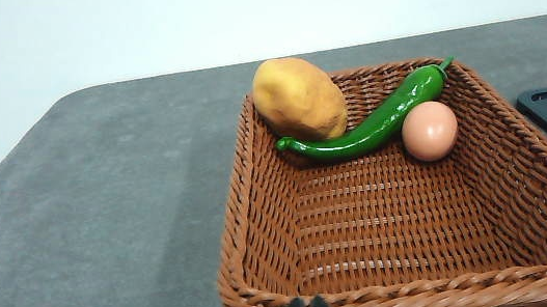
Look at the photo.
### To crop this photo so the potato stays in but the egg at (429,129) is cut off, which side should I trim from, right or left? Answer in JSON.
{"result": "right"}

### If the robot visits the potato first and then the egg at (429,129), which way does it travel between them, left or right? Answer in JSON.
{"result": "right"}

